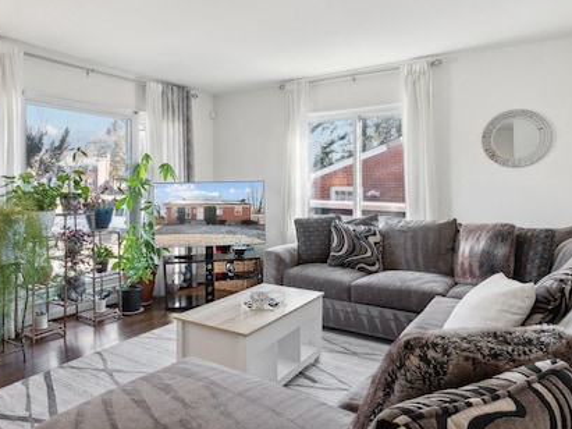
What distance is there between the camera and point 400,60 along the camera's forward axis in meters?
4.54

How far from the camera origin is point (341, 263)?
161 inches

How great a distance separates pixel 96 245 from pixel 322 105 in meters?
2.98

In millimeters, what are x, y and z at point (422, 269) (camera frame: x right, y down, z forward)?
(1144, 465, 3991)

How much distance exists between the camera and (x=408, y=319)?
353cm

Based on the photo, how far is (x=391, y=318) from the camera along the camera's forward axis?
11.8ft

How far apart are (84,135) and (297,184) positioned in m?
2.46

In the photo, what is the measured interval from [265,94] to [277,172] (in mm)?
1021

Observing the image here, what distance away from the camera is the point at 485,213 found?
4.44 meters

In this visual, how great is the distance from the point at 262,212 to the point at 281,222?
2.60 feet

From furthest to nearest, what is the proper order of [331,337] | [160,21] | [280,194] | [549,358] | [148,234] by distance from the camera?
[280,194]
[148,234]
[331,337]
[160,21]
[549,358]

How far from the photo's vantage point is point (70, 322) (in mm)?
3894

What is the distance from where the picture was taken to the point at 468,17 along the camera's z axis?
135 inches

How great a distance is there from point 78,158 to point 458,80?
12.6 ft

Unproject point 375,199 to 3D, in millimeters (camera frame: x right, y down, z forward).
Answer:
(950, -169, 4992)

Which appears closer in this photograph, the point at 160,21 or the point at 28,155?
the point at 160,21

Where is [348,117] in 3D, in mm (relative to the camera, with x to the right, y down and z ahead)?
(687, -1105, 5067)

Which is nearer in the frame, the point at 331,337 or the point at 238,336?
the point at 238,336

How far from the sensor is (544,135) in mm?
4196

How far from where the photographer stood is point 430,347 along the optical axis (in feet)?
2.96

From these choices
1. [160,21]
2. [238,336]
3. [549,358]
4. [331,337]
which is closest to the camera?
[549,358]

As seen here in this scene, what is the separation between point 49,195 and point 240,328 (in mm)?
2054
